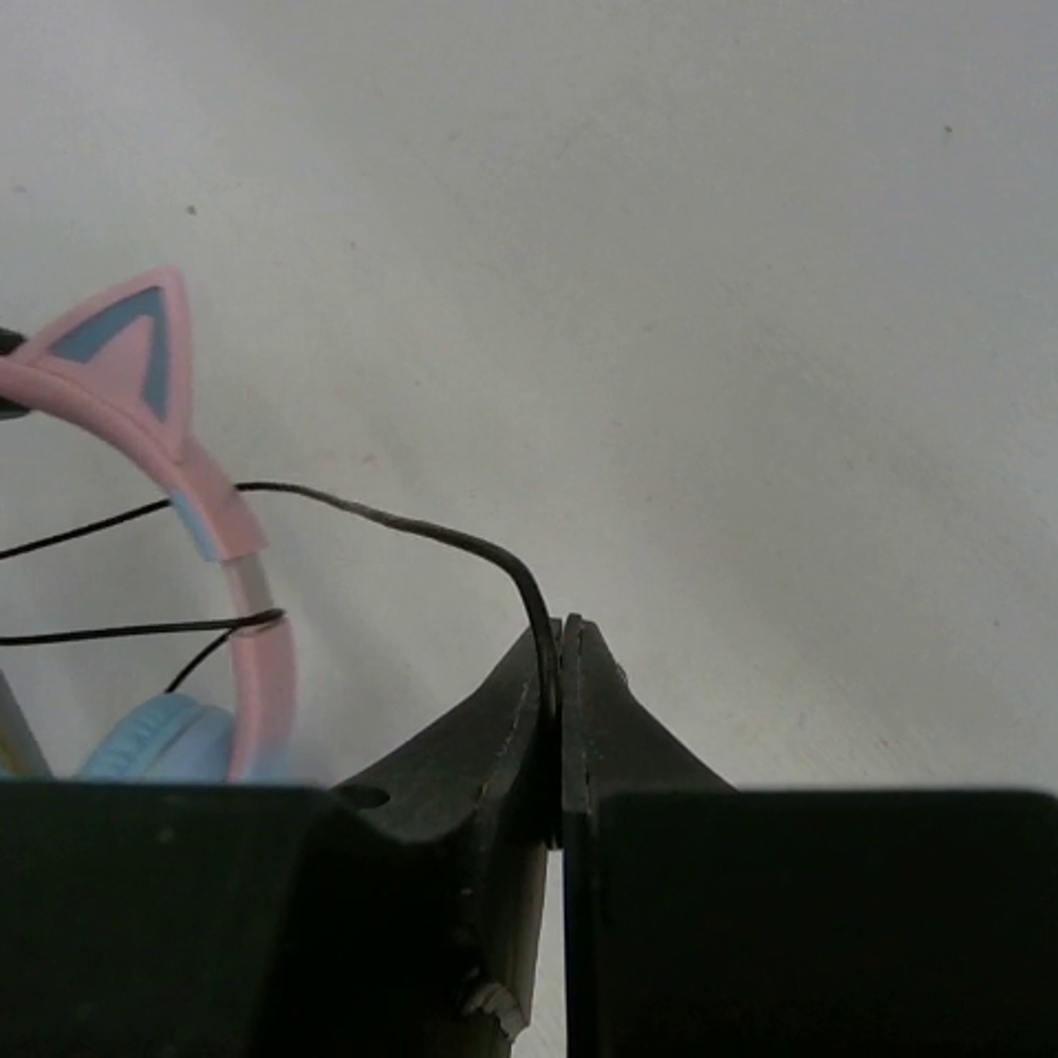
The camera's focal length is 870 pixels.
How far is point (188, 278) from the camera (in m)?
0.471
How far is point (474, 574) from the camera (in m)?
0.395
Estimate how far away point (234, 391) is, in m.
0.444
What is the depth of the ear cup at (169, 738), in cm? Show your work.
Real span: about 3.4 cm
Edges: (106, 738), (230, 738)
Span in the image = 230 - 106 = 124 px
Depth = focal length * real span / span in the image = 870 * 3.4 / 124 = 23.9 cm
